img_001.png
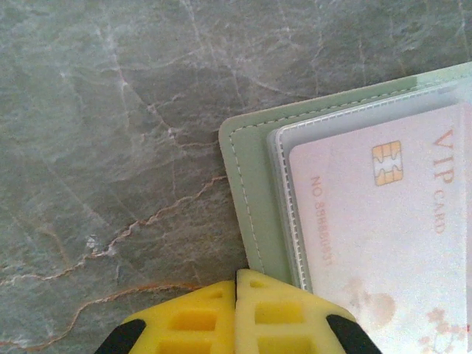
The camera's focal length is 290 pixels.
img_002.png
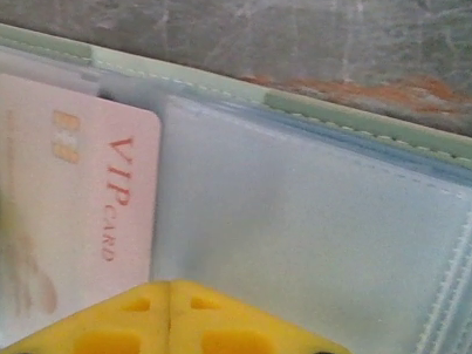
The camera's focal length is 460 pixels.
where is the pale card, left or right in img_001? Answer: right
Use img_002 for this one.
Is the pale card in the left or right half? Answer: left
